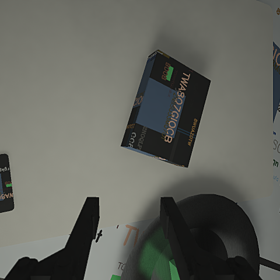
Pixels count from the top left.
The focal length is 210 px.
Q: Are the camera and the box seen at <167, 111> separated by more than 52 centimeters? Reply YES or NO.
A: NO.
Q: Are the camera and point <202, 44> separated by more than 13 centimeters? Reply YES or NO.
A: YES.
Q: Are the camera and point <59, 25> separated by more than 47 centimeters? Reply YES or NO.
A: NO.
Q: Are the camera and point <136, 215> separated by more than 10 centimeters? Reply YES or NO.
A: YES.
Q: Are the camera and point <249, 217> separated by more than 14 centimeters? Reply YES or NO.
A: YES.
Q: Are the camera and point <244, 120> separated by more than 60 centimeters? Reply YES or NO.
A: NO.
